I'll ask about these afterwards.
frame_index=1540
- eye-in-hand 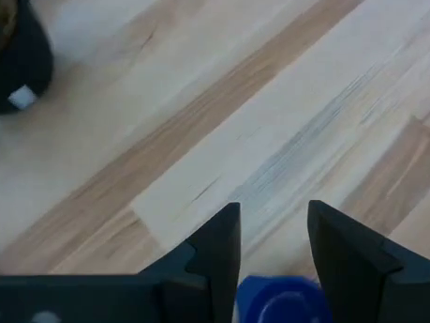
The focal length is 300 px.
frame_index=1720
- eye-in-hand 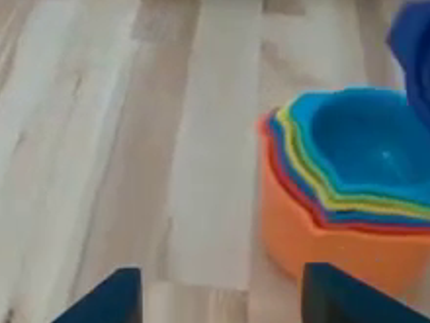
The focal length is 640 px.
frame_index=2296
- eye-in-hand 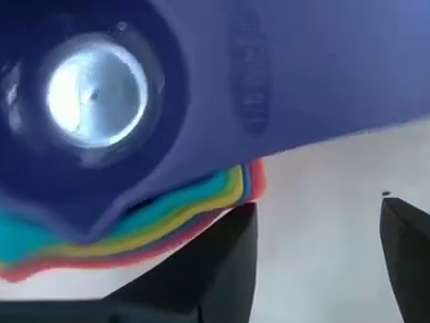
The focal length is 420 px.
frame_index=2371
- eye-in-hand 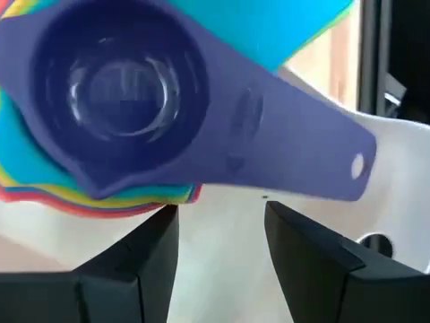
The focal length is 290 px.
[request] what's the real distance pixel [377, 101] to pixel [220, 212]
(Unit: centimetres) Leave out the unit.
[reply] 14.9
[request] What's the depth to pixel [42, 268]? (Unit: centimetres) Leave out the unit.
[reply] 15.9
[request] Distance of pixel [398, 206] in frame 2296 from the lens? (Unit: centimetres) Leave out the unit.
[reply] 9.5
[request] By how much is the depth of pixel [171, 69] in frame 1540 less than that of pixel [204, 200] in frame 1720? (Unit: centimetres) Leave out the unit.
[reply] 7.5
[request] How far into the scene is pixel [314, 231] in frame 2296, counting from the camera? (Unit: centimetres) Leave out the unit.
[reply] 18.8
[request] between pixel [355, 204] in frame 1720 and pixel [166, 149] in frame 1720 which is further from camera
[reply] pixel [166, 149] in frame 1720
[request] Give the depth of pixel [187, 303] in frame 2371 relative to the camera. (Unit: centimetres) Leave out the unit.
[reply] 19.1
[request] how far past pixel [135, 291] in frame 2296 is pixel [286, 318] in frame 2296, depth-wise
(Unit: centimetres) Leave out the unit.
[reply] 12.5
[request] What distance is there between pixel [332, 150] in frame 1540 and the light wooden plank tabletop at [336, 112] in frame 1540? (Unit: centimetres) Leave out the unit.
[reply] 3.2
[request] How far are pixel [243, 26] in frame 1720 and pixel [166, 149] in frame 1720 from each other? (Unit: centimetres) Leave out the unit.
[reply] 14.0
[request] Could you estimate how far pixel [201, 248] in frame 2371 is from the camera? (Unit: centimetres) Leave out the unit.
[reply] 19.4
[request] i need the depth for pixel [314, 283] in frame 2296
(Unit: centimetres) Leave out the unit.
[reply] 18.9
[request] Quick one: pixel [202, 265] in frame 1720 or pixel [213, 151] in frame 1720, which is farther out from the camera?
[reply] pixel [213, 151] in frame 1720
